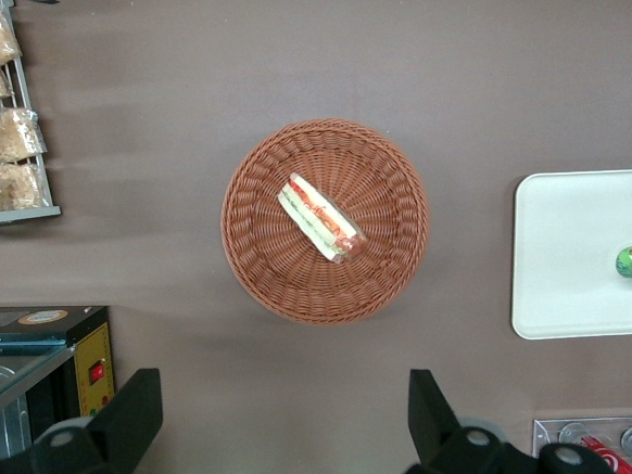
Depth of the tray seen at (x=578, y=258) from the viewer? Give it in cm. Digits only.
63.3
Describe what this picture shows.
A wrapped sandwich sits in a round brown wicker basket on a grey surface, with a white tray to the right, packaged items on a rack at the upper left, a black and yellow machine at the lower left, and dark gripper fingers at the bottom.
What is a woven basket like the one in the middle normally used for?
It is normally used for holding or serving items such as food.
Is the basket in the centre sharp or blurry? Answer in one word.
Sharp
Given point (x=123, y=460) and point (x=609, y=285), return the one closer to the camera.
point (x=123, y=460)
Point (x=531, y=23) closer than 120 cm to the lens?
Yep
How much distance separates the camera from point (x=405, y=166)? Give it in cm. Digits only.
55.4
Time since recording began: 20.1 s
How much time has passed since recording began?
20.1 seconds
